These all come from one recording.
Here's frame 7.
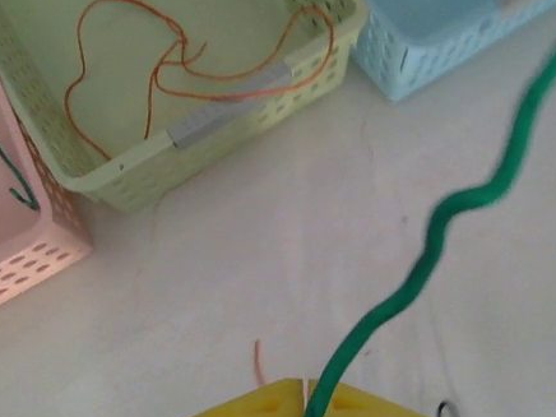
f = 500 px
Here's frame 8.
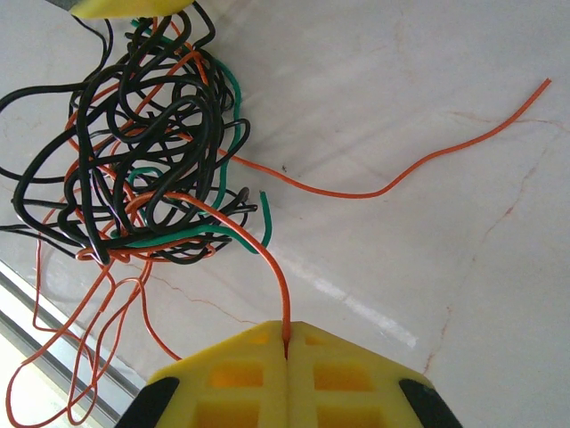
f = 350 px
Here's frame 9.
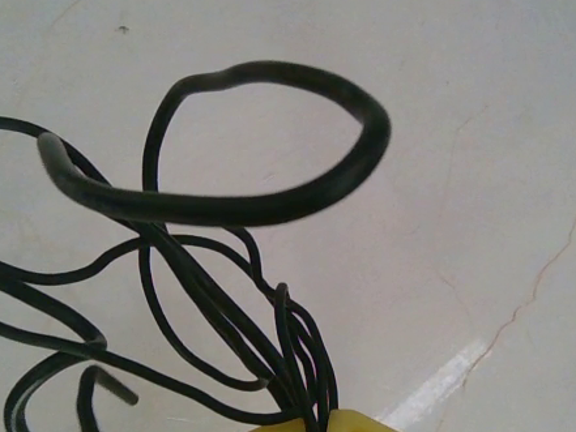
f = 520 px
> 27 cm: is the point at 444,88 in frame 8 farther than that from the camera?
no
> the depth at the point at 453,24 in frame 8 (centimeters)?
The distance between the lens and the point at 453,24 in frame 8 is 13.2 cm.
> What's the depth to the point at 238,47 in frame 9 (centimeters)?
Looking through the camera, the point at 238,47 in frame 9 is about 19.2 cm away.
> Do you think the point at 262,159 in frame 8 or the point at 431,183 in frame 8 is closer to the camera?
Between the point at 262,159 in frame 8 and the point at 431,183 in frame 8, the one more in the foreground is the point at 431,183 in frame 8.
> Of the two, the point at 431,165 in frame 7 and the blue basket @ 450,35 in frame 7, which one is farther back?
Given the point at 431,165 in frame 7 and the blue basket @ 450,35 in frame 7, the farther one from the lens is the point at 431,165 in frame 7.
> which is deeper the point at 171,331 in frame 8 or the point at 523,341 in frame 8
Comparing the point at 523,341 in frame 8 and the point at 171,331 in frame 8, the more distant object is the point at 171,331 in frame 8.
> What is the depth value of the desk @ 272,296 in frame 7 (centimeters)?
Measured from the camera, the desk @ 272,296 in frame 7 is 33.4 cm away.
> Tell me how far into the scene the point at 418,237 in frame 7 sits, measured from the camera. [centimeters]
The z-distance from the camera to the point at 418,237 in frame 7 is 34.1 cm.
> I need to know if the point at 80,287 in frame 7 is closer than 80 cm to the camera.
yes
